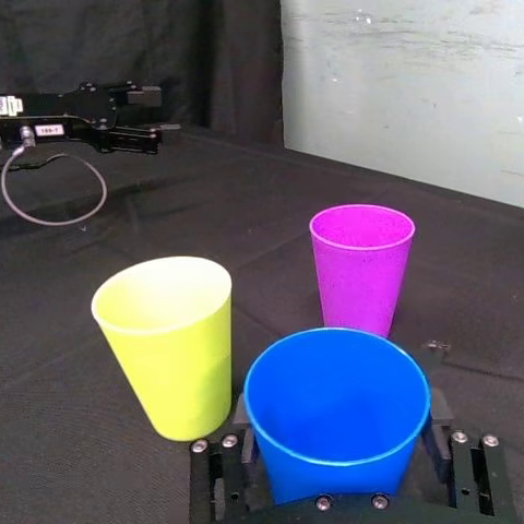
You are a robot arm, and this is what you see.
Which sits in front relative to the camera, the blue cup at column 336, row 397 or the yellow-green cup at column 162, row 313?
The blue cup is nearer.
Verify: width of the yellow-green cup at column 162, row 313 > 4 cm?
yes
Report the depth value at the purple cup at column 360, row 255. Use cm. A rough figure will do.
The camera is 24 cm from the purple cup at column 360, row 255.
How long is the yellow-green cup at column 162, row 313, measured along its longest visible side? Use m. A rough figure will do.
Around 0.09 m long.
